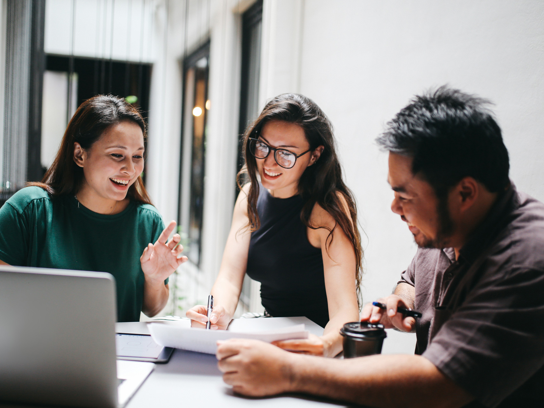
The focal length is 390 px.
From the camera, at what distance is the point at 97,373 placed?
763mm

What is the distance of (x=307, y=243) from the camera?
159 cm

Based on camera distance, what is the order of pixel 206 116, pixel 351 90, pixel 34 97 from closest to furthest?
1. pixel 351 90
2. pixel 34 97
3. pixel 206 116

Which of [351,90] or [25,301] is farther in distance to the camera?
[351,90]

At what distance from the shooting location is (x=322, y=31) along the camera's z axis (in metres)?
2.85

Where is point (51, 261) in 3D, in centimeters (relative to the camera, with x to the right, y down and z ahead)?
(-81, 21, 142)

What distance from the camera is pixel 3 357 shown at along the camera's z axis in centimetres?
76

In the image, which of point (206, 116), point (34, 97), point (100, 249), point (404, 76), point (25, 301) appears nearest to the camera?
point (25, 301)

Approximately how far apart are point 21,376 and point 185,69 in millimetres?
4903

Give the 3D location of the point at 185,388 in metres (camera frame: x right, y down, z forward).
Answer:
(-0.20, 0.43, 0.91)

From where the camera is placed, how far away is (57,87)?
5.09 meters

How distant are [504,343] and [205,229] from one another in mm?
3841

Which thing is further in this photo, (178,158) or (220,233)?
(178,158)

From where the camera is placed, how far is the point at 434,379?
31.5 inches

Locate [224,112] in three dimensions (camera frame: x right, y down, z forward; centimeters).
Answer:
(-46, -89, 382)

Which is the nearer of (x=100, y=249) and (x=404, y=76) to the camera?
(x=100, y=249)

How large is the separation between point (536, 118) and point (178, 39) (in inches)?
178

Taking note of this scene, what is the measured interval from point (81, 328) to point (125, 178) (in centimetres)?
88

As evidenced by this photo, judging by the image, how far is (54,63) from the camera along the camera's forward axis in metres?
5.07

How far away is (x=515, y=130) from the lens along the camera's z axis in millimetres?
1414

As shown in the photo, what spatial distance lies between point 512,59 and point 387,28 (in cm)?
86

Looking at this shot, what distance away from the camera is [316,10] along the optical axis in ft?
9.67

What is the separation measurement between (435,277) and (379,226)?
103 cm
